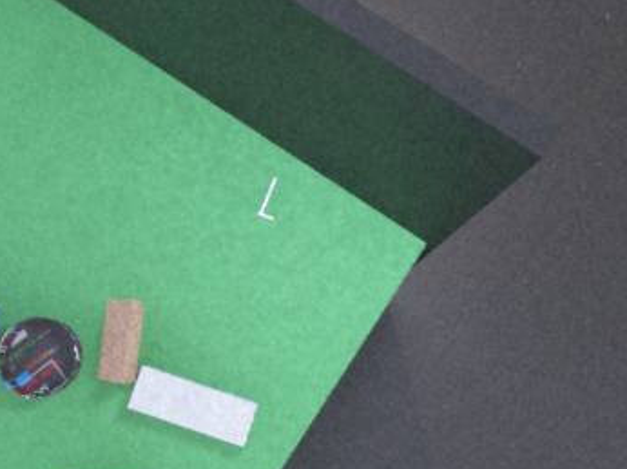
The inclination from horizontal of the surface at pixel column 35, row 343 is 0°.
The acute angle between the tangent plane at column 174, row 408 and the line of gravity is 90°.
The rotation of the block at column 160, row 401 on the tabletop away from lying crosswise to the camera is 18°.
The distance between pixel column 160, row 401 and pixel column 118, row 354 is 2.5 inches.
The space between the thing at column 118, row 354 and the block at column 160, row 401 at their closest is 0.2 inches.
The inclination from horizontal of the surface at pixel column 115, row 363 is 60°.
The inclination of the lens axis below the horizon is 83°.
